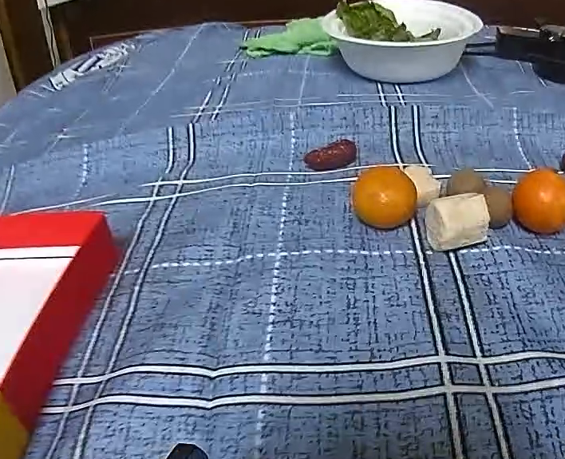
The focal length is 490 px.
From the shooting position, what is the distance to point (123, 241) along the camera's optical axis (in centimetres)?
27.3

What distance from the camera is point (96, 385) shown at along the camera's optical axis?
0.19 m

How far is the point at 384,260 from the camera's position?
23.0 cm

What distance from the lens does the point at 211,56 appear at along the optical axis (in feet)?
1.84

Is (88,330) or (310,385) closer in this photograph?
(310,385)

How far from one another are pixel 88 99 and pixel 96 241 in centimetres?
33.6

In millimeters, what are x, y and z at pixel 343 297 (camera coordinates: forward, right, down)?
(212, 27, 30)

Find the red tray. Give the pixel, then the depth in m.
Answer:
(57, 312), 0.202 m

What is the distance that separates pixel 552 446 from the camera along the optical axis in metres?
0.14

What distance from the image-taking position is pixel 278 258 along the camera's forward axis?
0.24 metres

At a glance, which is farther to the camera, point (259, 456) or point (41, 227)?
point (41, 227)

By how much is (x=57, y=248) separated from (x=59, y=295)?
0.07 metres

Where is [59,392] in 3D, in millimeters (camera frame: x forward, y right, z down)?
(189, -99, 64)

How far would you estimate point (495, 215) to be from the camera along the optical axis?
23.2 centimetres

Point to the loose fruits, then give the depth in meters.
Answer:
(460,200), 0.224 meters

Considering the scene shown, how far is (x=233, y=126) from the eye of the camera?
35.0 cm

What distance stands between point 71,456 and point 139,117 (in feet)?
1.08

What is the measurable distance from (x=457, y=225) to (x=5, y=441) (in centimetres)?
21.7

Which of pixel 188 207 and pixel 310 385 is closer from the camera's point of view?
pixel 310 385
